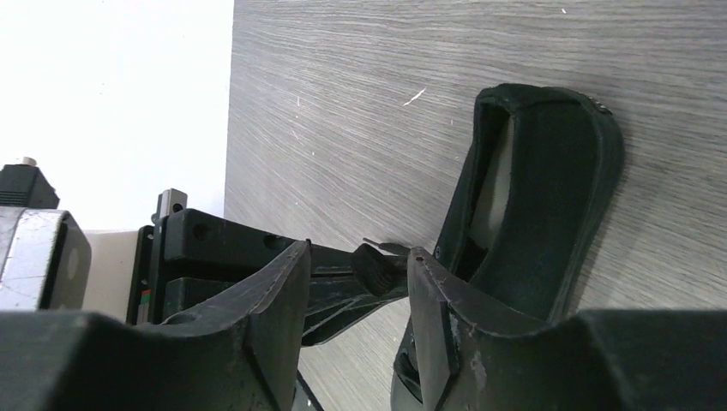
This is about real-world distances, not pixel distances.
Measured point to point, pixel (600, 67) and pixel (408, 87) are 13.5 cm apart.
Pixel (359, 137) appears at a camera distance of 33.8 cm.
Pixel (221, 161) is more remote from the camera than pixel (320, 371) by 22.9 cm.
